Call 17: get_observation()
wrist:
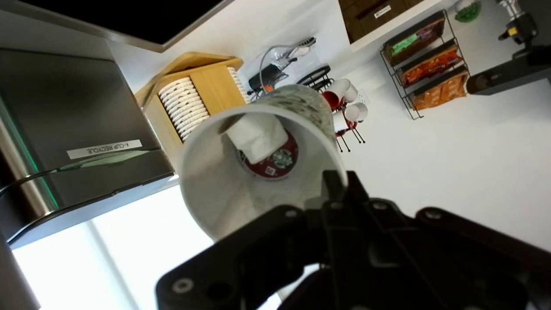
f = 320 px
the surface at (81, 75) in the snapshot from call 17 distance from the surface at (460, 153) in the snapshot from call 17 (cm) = 184.1
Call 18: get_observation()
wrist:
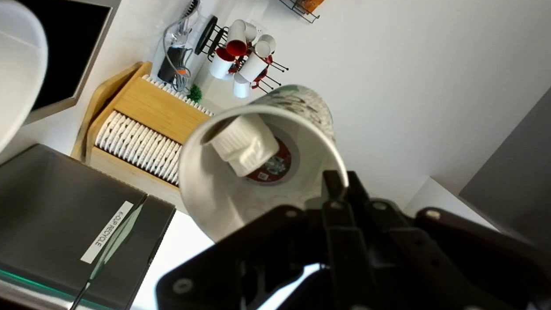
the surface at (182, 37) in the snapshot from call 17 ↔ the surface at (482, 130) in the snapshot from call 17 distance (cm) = 170.5
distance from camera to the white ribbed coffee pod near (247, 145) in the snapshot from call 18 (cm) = 18.1
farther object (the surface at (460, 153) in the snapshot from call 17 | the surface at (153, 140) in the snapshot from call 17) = surface at (460, 153) in the snapshot from call 17
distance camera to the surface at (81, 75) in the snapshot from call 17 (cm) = 47.9
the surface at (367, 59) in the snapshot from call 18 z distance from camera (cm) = 193.5
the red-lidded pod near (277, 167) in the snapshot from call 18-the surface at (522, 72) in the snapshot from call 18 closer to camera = red-lidded pod near (277, 167) in the snapshot from call 18
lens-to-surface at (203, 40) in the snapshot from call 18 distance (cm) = 138.9
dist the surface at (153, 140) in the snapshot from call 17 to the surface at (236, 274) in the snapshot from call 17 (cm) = 49.0
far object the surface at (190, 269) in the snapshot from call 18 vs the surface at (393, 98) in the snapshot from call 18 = surface at (393, 98) in the snapshot from call 18
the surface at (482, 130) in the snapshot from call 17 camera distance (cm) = 171.9
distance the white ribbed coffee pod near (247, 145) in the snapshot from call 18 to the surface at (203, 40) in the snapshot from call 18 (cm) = 133.4
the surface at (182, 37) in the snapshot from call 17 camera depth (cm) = 59.0
